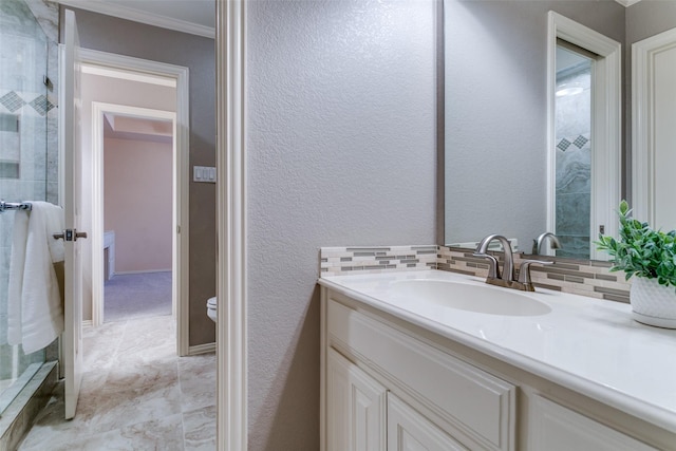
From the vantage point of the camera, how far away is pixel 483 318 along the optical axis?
0.67 meters

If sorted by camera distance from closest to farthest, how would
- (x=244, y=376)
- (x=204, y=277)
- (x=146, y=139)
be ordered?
(x=244, y=376) < (x=204, y=277) < (x=146, y=139)

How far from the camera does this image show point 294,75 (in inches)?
43.4

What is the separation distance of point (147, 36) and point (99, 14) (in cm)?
27

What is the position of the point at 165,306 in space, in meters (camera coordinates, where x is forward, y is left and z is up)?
(3.43, 1.81, -0.85)

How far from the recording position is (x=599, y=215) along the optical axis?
87 centimetres

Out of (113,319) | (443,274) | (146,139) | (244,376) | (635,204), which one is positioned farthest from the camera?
(146,139)

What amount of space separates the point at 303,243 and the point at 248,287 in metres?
0.23

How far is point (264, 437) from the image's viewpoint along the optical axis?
3.49 ft

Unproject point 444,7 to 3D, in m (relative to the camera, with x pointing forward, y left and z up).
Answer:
(1.34, -0.43, 0.89)

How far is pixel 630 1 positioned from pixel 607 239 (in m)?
0.61

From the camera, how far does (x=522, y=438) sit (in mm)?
508

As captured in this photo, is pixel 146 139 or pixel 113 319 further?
pixel 146 139

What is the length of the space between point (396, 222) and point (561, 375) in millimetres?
863

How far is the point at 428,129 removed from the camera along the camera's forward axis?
134 centimetres

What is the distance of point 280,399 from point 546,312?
0.84 meters

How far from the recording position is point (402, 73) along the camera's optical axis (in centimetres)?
128

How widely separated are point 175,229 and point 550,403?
2.51 metres

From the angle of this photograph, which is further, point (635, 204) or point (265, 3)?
point (265, 3)

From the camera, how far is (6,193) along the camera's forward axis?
1.60 meters

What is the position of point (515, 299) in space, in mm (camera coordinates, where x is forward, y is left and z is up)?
(919, -500, -208)

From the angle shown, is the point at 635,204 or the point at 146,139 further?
the point at 146,139

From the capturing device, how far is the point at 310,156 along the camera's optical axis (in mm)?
1121
